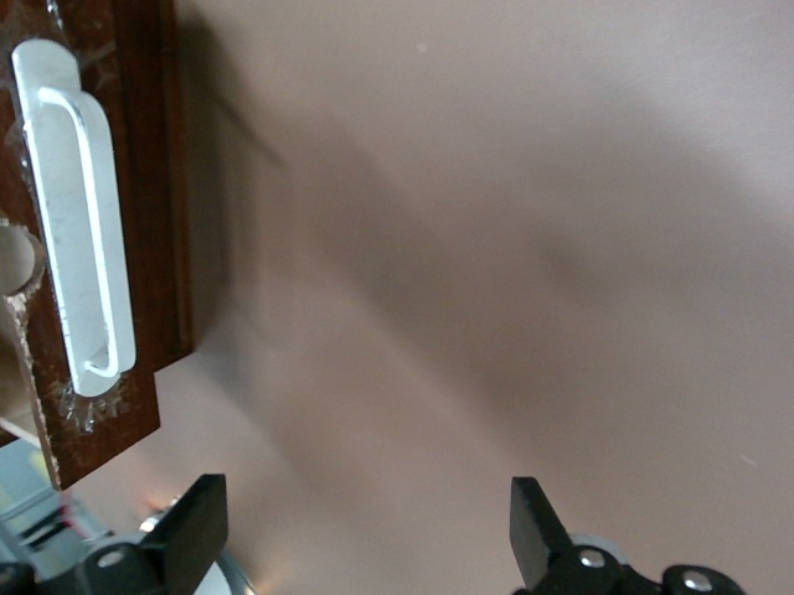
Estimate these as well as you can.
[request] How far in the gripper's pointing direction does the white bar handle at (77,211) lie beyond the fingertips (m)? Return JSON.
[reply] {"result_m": 0.145}
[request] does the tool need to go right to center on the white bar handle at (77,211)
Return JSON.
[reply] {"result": false}
